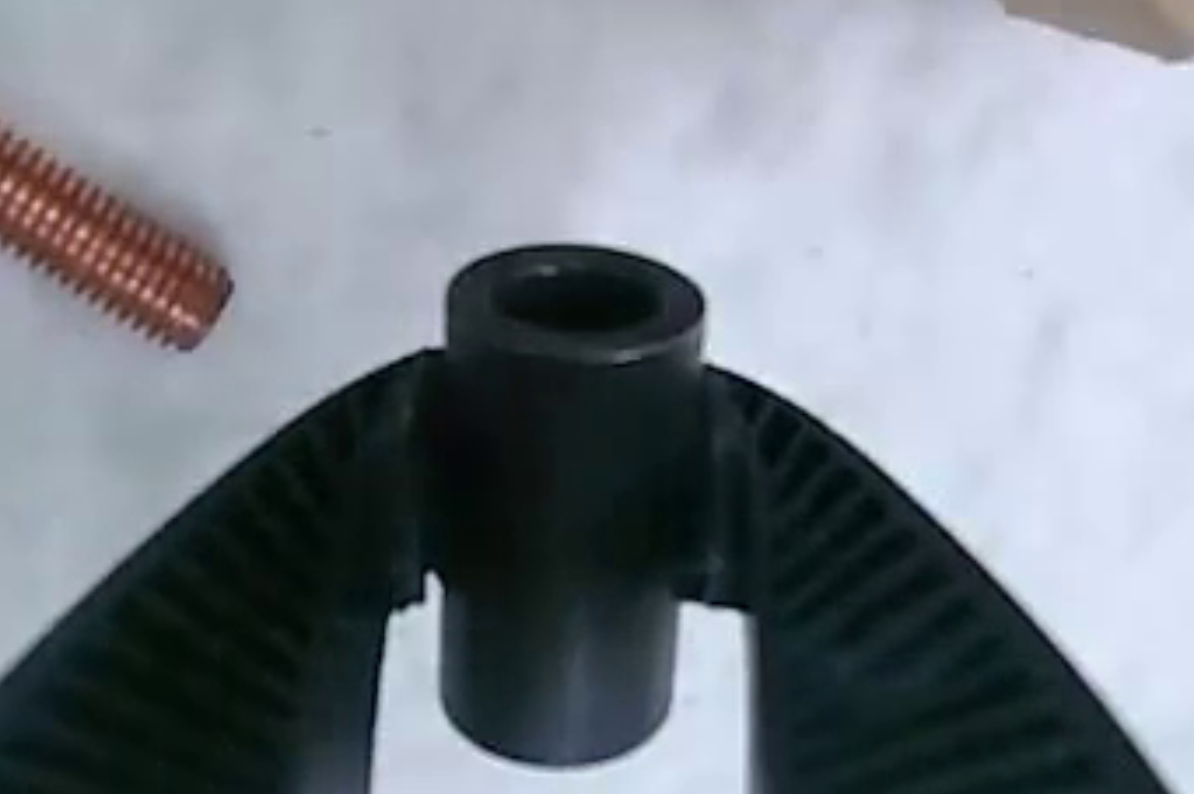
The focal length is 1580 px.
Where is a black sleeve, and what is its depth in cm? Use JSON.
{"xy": [575, 606], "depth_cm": 11.5}
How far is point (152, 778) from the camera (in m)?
0.085
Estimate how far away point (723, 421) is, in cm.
11.7
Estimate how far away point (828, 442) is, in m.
0.115
